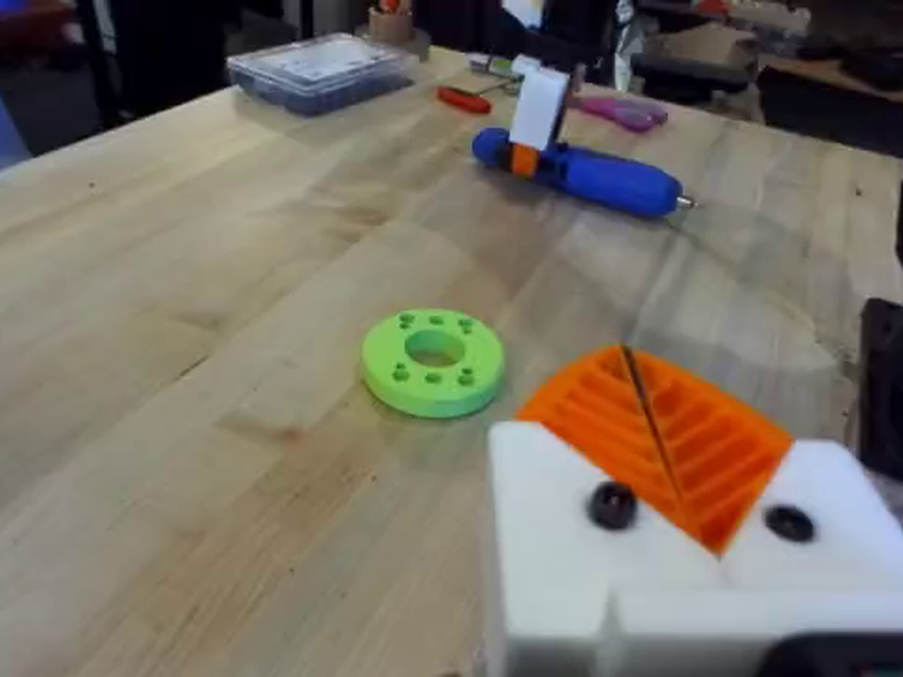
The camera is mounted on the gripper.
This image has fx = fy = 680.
[request] Confirm or deny: the bright green disc is wider than 39mm.
[reply] Yep
[request] Give the depth of the bright green disc relative to the camera.
[reply] 441mm
